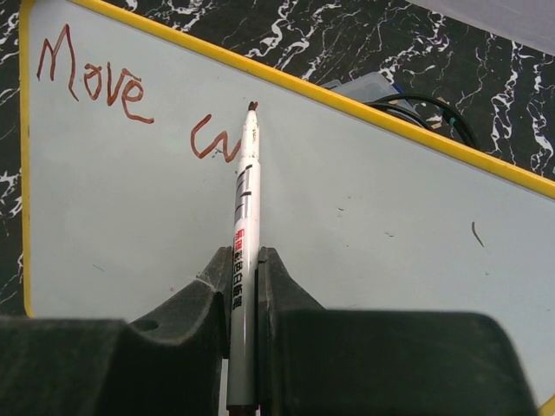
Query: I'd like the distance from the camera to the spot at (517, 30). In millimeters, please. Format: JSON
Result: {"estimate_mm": 570}
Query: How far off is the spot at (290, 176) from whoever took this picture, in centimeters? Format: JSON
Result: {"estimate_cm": 19.4}
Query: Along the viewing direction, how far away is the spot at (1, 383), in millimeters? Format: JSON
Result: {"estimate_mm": 29}
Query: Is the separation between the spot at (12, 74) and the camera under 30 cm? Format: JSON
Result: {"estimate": false}
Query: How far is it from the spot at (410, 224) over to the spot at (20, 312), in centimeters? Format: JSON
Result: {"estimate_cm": 36.3}
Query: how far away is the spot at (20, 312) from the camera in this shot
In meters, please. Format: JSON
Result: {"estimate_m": 0.348}
